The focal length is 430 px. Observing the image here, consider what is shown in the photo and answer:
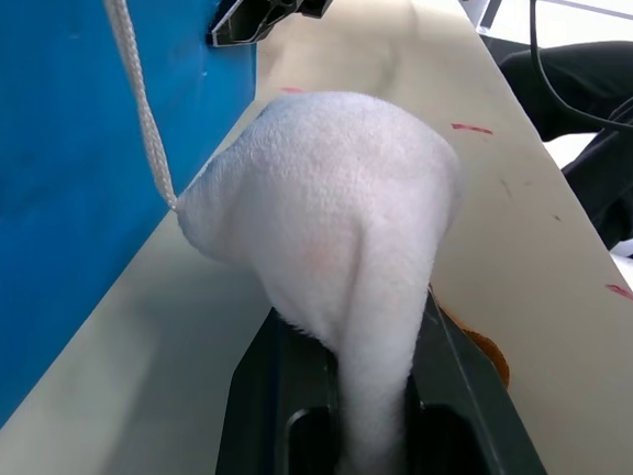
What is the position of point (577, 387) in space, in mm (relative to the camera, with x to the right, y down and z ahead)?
(70, 40, 117)

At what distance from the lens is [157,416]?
9.2cm

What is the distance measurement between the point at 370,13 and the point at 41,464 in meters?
0.326

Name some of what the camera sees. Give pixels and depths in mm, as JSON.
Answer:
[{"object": "white fluffy puff", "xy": [325, 199], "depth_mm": 59}]

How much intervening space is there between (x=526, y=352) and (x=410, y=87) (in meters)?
0.159

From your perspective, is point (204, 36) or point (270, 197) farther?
point (204, 36)

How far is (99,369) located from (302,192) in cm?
7.1

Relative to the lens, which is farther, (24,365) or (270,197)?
(24,365)

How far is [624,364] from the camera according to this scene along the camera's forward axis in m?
0.125

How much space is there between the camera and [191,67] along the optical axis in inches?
4.70

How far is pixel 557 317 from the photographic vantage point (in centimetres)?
13.3

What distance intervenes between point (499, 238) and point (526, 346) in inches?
1.77

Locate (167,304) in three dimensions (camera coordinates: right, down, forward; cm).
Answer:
(-3.9, 1.7, 11.2)

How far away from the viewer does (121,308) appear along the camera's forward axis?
108 millimetres

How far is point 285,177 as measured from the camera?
0.061 meters

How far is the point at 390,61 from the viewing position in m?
0.255

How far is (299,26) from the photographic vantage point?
0.905 feet
